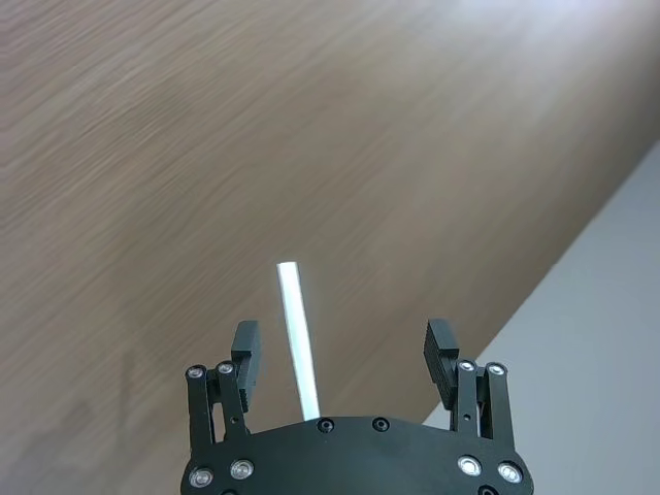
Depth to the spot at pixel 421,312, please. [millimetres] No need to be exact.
571 millimetres
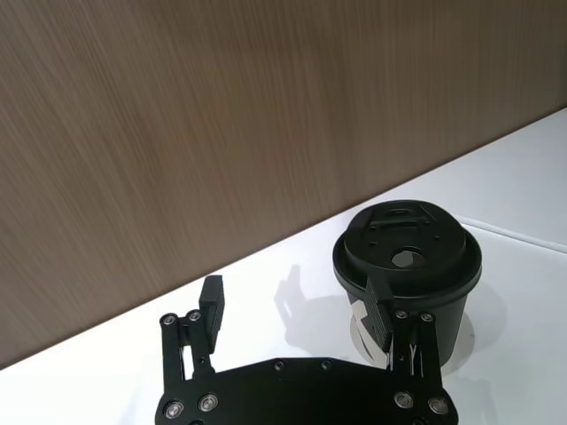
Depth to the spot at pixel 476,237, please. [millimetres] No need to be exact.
364 millimetres
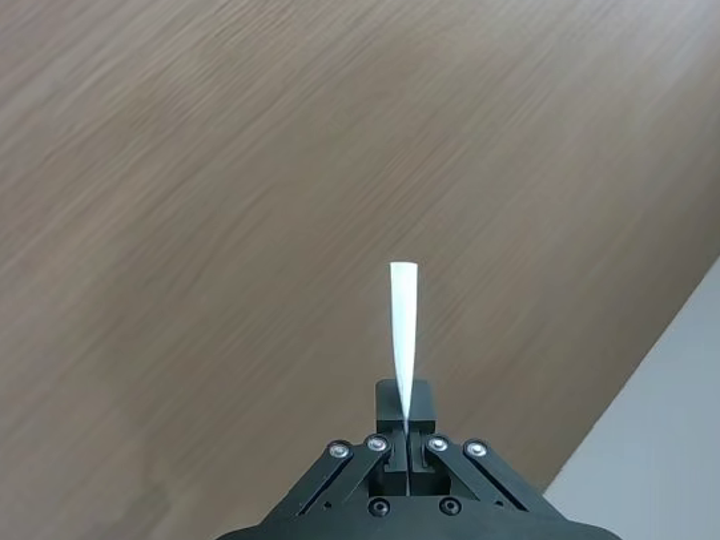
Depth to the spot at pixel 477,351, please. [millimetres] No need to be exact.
468 millimetres
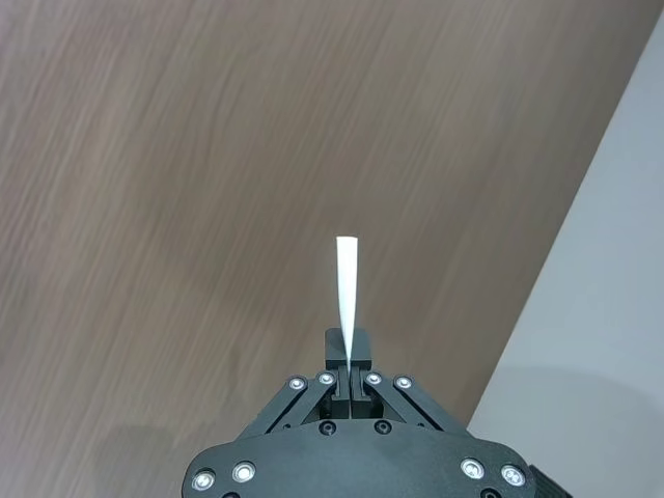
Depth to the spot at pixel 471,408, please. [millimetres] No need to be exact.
678 millimetres
